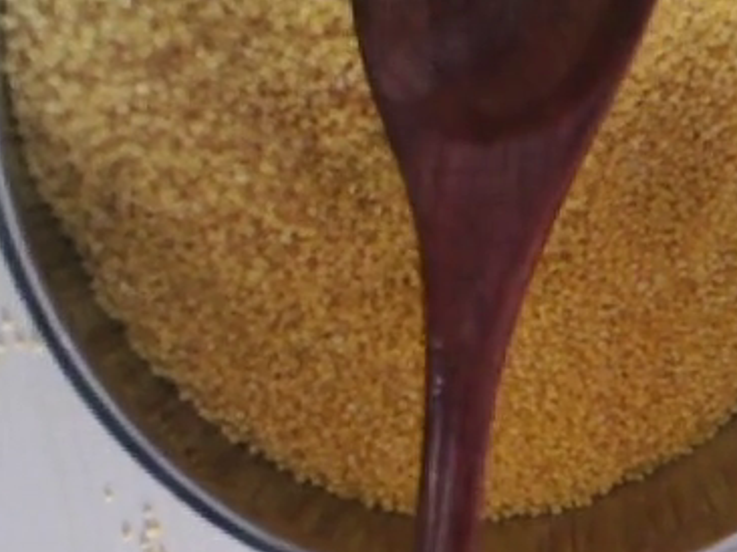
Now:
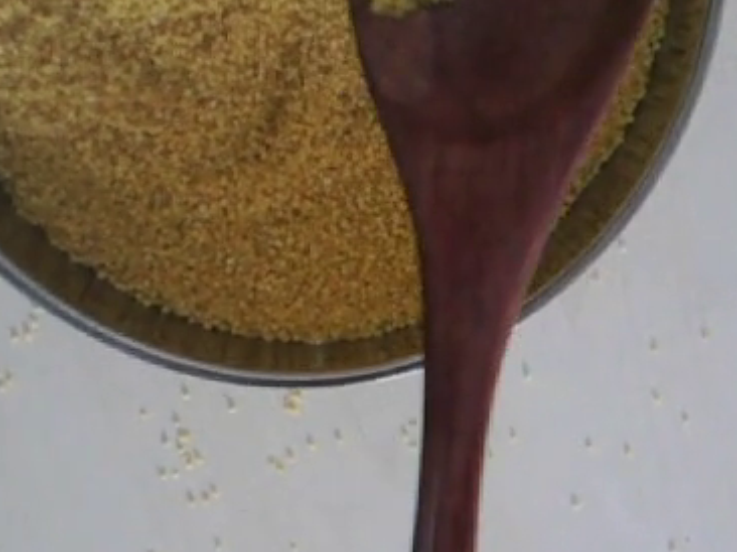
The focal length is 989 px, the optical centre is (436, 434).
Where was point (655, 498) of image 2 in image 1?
out of view
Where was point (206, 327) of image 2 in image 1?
[297, 478]
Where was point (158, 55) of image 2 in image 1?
[327, 132]
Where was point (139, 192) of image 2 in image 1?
[268, 307]
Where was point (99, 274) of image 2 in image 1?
[181, 393]
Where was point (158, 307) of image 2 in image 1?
[242, 443]
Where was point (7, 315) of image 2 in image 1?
out of view
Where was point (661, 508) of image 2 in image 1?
out of view
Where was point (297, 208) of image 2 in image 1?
hidden
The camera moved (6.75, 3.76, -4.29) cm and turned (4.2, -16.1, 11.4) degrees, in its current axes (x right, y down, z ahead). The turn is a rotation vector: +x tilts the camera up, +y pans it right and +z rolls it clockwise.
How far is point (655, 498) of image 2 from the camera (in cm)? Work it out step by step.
Same point in image 1: out of view, so can't triangulate
Depth by eye ≈ 25.4 cm
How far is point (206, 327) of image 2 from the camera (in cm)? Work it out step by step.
Same point in image 1: (297, 478)
Lens distortion: small
Corrected for the turn = (297, 478) rotated by (-4.2, 16.1, -11.4) degrees = (594, 550)
Parallax in x = 594 - 206 = 388 px
Pixels from centre = 594 - 436 = 158 px
Depth = (focal length × move right - pixels from centre × move ahead) / parallax = (989 × 6.75 - 158 × (-4.29)) / 388 = (6675.75 - (-677.82)) / 388 = 7353.57 / 388 = 19.0 cm
